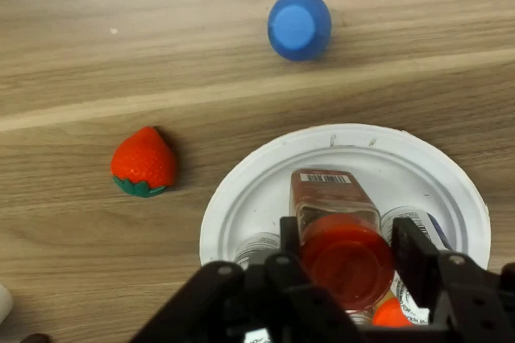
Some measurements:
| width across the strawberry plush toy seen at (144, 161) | 4.4 centimeters |
